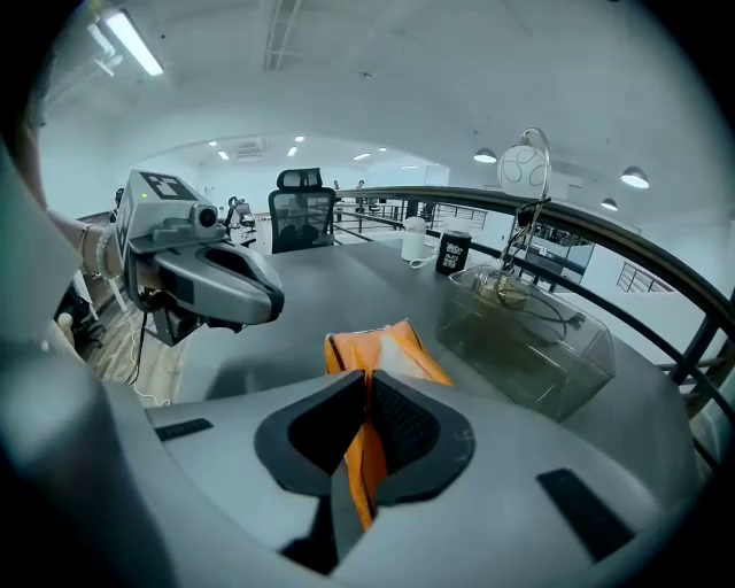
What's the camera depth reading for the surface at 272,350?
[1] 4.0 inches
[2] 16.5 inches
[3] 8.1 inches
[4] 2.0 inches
3
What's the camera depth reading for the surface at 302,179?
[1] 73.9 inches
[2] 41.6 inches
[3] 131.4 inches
2
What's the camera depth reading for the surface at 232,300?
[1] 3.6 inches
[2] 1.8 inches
1
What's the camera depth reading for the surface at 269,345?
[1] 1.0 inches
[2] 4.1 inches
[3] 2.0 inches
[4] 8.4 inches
4
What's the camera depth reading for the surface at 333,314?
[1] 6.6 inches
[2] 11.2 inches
2
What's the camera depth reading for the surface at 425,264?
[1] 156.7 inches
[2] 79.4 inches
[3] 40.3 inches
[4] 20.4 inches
4
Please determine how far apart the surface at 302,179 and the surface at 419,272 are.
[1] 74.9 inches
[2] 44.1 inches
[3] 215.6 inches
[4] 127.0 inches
2
